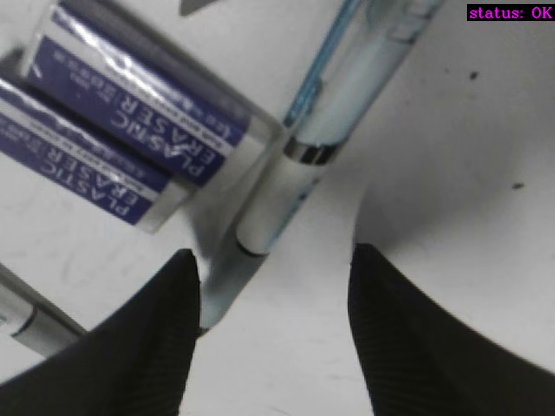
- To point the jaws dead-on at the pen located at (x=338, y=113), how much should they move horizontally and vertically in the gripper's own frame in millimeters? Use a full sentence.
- Aligning the claw with the pen located at (x=338, y=113) in the tool frame takes 14 millimetres to the right and 50 millimetres up.
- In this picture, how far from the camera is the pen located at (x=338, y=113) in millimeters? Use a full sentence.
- The camera sees the pen located at (x=338, y=113) at a depth of 94 millimetres.
